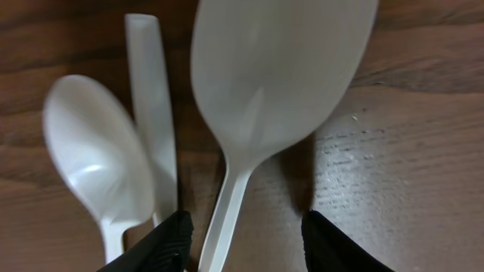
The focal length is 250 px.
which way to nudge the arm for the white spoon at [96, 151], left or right My answer: left.
